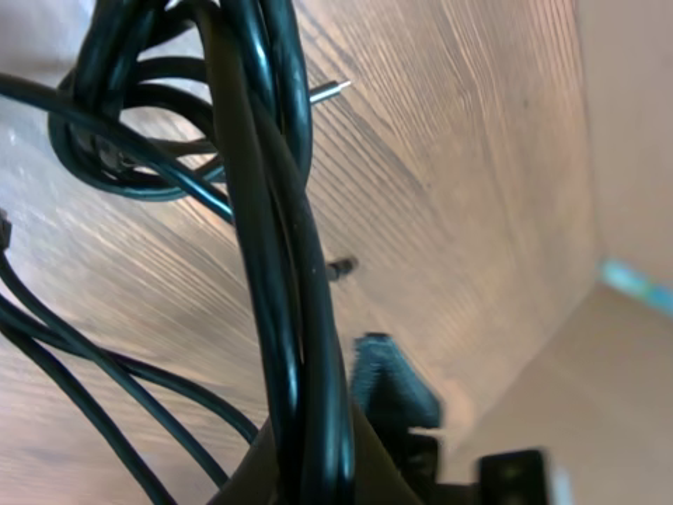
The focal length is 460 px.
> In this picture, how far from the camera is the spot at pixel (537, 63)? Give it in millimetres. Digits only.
499
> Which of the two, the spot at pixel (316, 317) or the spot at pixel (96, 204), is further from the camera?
spot at pixel (96, 204)
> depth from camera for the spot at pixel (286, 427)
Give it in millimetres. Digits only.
69
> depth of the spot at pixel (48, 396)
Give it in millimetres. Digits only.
334
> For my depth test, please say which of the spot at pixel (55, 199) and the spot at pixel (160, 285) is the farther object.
spot at pixel (160, 285)
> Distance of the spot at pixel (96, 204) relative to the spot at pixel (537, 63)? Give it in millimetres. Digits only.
463
